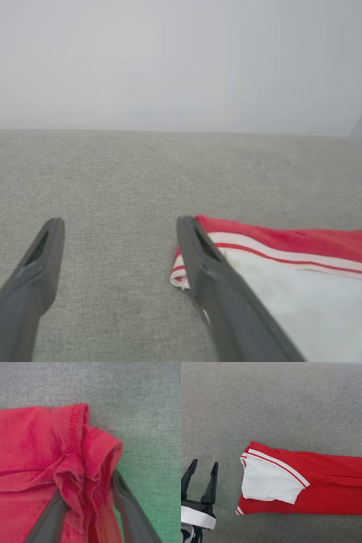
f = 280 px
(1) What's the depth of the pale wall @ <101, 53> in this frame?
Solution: It's about 0.487 m away.
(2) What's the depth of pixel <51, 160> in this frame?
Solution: It's about 0.303 m away.
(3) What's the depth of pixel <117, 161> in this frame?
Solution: It's about 0.321 m away.
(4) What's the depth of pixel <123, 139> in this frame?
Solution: It's about 0.380 m away.
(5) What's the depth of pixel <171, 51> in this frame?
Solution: It's about 0.531 m away.
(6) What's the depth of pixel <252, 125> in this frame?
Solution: It's about 0.684 m away.
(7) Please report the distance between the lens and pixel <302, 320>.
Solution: 0.190 m or so.
